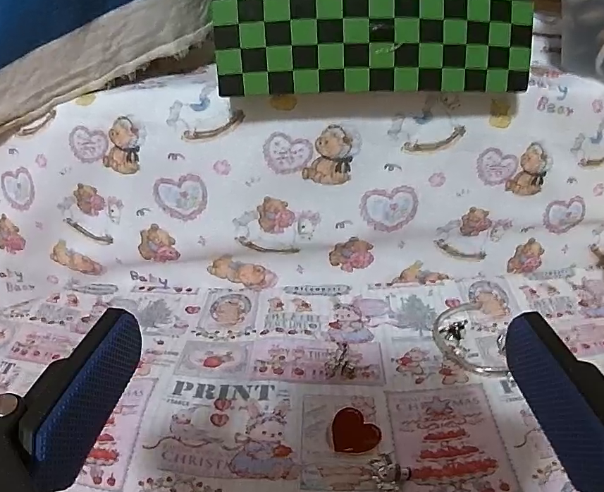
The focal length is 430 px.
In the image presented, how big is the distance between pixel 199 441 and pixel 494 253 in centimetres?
22.8

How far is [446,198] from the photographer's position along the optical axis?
26.2 centimetres

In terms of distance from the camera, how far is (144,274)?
0.30 metres

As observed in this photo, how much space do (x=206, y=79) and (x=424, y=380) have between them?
0.734ft

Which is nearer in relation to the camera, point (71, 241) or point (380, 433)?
point (380, 433)

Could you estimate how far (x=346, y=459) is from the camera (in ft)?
0.59

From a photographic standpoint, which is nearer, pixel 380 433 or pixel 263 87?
pixel 380 433

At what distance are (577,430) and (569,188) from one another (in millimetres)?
242

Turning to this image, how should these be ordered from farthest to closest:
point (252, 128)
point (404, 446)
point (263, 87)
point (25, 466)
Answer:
point (252, 128) → point (263, 87) → point (404, 446) → point (25, 466)

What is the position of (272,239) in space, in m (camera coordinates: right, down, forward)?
(-0.019, -0.004, 0.278)

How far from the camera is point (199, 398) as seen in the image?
0.21 metres

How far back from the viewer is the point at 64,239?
291mm

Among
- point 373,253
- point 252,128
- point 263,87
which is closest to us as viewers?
point 263,87

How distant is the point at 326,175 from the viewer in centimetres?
25.6

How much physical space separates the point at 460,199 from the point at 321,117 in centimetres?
10.4

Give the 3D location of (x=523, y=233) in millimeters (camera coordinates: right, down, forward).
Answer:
(155, -5, 277)

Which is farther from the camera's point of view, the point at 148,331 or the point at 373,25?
the point at 148,331

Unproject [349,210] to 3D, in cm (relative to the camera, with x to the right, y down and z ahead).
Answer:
(2.9, -2.2, 26.8)

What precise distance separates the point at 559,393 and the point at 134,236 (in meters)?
0.27

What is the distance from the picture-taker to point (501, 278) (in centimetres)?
28.9

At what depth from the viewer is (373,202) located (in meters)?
0.27

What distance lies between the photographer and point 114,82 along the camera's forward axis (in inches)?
10.18

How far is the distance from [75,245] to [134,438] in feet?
0.54
